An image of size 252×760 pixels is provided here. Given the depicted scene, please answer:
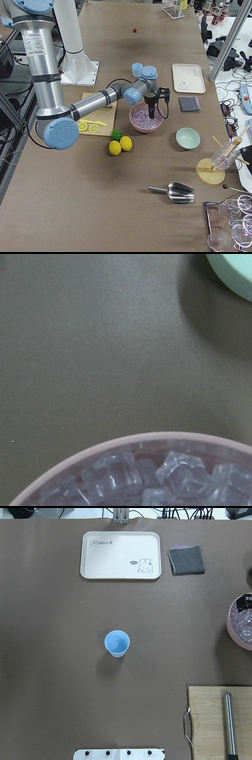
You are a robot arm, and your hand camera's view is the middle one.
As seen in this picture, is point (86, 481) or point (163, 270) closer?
point (86, 481)

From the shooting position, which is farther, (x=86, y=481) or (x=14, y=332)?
(x=14, y=332)

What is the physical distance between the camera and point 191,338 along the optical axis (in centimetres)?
26.1

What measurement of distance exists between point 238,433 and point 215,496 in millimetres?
87

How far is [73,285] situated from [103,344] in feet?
0.186

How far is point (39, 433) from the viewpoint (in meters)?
0.240

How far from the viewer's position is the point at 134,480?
17.3 cm

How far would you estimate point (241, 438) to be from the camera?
0.249m

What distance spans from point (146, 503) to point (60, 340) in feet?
0.465

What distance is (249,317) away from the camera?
267mm

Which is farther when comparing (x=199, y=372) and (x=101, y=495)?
(x=199, y=372)

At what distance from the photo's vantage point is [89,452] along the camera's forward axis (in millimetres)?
144

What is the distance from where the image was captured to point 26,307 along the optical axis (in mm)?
258

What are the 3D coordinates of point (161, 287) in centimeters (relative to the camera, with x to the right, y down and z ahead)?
(2.9, -7.6, 26.7)

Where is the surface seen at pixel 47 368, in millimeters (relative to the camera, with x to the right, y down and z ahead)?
(-62, -9, 250)

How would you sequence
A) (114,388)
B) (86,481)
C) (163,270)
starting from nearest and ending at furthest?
(86,481), (114,388), (163,270)

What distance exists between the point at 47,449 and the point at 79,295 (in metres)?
0.127

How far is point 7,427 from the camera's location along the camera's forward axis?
0.239 meters

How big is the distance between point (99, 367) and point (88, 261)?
0.301 feet

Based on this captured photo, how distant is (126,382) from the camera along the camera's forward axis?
0.251 meters

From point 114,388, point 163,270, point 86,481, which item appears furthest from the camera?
point 163,270

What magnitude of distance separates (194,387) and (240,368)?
4.0cm

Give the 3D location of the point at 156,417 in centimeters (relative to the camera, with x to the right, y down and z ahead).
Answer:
(2.3, 2.9, 24.8)
